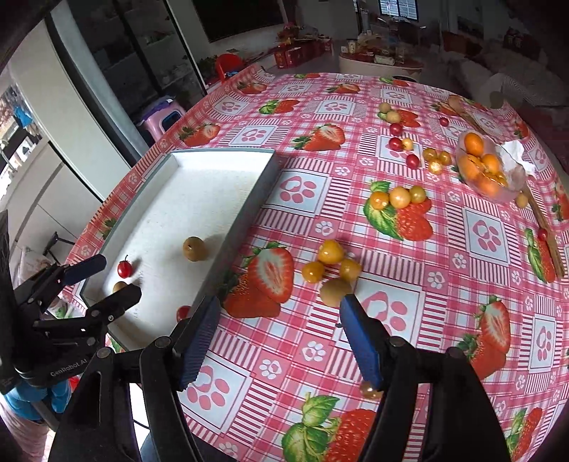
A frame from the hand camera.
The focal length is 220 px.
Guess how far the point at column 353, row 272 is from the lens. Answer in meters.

Somewhere near 0.183m.

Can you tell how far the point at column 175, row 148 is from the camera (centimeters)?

Looks like 37.2cm.

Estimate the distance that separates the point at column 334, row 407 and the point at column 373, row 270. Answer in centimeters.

Somewhere around 13.0cm.

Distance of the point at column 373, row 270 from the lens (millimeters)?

Somewhere near 193mm.

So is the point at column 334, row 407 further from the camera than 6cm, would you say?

Yes.

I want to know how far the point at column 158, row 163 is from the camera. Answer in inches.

13.9in, roughly.

